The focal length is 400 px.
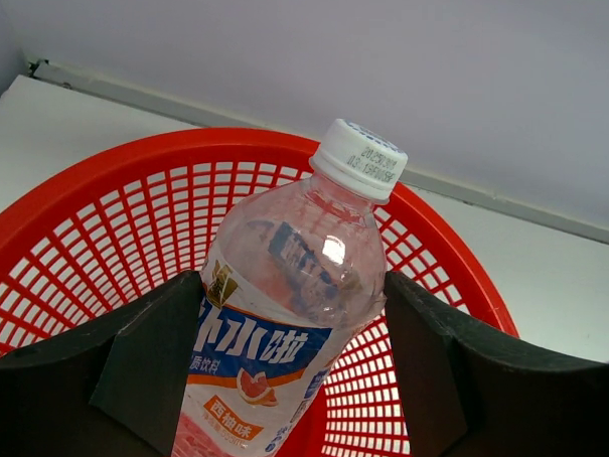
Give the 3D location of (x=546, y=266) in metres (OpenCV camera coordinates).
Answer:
(0.324, 0.051, 0.520)

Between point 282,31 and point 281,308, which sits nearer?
point 281,308

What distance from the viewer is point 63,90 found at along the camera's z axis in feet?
1.456

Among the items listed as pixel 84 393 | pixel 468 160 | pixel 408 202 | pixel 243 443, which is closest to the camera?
pixel 84 393

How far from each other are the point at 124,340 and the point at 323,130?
438mm

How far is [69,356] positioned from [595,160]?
22.65 inches

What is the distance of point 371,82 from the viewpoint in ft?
1.382

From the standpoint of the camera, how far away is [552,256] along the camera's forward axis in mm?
531

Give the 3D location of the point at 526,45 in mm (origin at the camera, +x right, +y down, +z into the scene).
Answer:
(207, -170, 363)

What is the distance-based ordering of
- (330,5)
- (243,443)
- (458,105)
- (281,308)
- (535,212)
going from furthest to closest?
1. (535,212)
2. (458,105)
3. (330,5)
4. (243,443)
5. (281,308)

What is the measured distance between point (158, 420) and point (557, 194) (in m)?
0.590

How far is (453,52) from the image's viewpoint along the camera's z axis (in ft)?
1.248

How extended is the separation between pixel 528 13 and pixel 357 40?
0.490 ft

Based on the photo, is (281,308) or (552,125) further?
(552,125)

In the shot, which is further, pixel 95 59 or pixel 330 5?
pixel 95 59

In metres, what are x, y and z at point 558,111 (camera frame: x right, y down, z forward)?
(0.274, -0.126, 0.421)

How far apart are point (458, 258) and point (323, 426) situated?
177 millimetres

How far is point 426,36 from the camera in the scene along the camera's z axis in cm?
37.0

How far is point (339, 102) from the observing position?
17.77 inches

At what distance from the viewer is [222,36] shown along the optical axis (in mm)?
400

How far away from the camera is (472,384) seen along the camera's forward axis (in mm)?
71

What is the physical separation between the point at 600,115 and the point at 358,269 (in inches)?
17.08

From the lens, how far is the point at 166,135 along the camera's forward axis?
0.191m
